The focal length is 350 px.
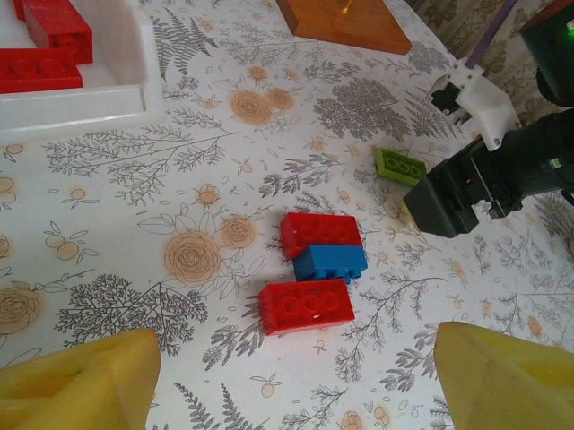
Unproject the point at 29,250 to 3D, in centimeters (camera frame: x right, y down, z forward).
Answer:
(-15.9, 2.1, 21.1)

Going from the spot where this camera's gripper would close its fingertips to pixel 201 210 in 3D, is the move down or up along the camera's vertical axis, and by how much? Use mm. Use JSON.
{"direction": "up", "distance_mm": 39}

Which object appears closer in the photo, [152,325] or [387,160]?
[152,325]

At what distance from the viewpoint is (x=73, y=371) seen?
71 millimetres

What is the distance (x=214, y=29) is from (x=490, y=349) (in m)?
0.41

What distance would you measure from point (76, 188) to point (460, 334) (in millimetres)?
251

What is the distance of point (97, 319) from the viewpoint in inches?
8.18

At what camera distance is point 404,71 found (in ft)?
1.73

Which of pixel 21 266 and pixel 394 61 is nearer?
pixel 21 266

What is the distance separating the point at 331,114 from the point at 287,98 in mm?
55

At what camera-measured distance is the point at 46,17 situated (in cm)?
25.9

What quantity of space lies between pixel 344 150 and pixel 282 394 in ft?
0.82

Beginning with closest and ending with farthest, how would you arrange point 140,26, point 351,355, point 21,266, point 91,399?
point 91,399
point 21,266
point 140,26
point 351,355

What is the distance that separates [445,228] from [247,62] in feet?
0.88

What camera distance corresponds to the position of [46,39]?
0.850ft

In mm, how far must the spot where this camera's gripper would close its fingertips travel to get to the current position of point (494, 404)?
46

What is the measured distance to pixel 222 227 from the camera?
272 mm

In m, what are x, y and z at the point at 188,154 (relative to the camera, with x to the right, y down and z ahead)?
(-0.085, -0.051, 0.293)

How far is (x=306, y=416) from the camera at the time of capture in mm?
230

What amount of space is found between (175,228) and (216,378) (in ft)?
0.35

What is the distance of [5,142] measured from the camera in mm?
209

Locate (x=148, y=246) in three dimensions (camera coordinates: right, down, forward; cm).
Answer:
(-9.8, 2.2, 24.2)

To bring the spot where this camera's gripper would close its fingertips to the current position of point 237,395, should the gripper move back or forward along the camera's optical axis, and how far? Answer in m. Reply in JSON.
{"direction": "forward", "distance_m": 0.125}

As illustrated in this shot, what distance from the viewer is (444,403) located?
0.28 metres

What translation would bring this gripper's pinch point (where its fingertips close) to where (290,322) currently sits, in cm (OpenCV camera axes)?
(-0.2, 3.8, 14.2)

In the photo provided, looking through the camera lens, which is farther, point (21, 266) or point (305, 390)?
point (305, 390)

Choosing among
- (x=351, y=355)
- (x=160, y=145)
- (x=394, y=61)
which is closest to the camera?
(x=351, y=355)
